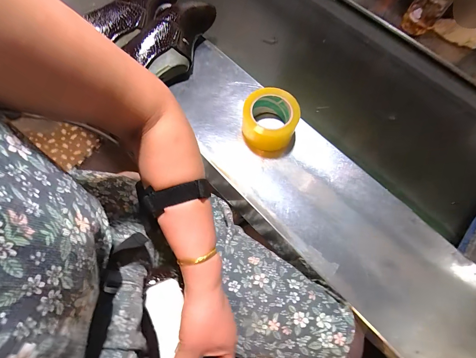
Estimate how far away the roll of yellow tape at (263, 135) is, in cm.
51.3
